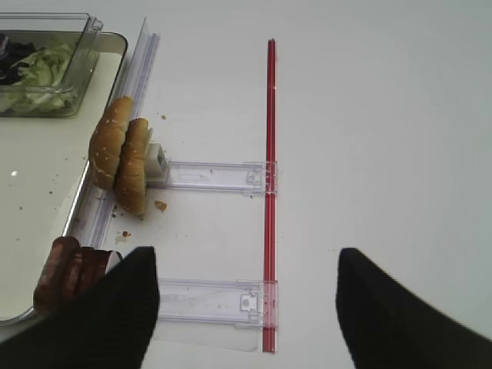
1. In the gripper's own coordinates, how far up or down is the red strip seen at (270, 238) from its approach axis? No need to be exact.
Down 12 cm
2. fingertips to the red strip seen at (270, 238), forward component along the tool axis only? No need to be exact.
21 cm
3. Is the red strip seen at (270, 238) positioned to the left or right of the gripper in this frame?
Right
